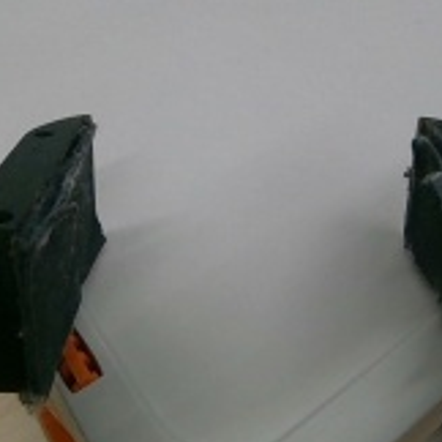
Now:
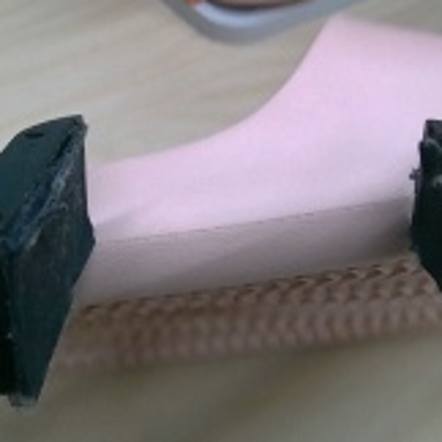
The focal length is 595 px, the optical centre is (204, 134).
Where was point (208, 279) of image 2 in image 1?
moved
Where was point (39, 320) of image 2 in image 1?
on the gripper
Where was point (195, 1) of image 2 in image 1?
out of view
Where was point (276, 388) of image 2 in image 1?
out of view
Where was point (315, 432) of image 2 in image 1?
out of view
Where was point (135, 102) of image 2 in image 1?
out of view
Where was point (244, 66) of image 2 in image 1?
out of view
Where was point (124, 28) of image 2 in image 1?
out of view
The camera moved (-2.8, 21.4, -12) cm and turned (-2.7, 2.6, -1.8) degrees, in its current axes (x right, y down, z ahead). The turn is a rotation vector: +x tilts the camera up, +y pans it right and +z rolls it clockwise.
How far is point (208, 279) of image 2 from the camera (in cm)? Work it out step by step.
Match in image 1: it moved, so can't triangulate
Depth by eye ≈ 12.0 cm
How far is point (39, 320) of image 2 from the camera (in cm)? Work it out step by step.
Match in image 1: it moves with the camera, so can't triangulate
Depth by eye ≈ 7.7 cm
